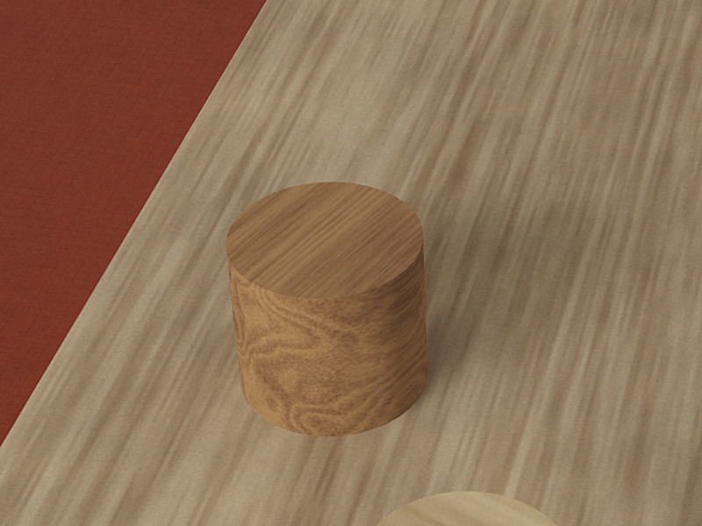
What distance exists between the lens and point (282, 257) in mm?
522

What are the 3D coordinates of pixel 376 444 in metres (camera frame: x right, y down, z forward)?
(0.006, 0.047, 0.531)

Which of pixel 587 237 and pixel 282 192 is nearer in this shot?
pixel 282 192

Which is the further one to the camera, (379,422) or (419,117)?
(419,117)

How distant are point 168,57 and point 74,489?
5.314 ft

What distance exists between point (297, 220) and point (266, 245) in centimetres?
1.3

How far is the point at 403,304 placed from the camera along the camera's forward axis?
1.707ft

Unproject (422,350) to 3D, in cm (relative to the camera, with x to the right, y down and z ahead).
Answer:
(1.9, 2.3, 54.0)

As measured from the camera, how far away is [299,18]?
2.322 ft

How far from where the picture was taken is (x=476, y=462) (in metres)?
0.524

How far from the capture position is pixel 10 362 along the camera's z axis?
1.731 meters

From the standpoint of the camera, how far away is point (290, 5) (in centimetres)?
71.5

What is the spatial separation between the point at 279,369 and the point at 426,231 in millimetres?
96

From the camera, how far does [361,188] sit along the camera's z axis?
54.4cm

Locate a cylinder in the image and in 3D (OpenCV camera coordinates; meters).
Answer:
(329, 308), at (-0.005, 0.011, 0.509)

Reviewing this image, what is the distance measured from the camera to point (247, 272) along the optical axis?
518mm

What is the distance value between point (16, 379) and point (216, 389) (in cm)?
118.7

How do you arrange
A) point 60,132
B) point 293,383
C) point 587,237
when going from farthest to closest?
point 60,132, point 587,237, point 293,383
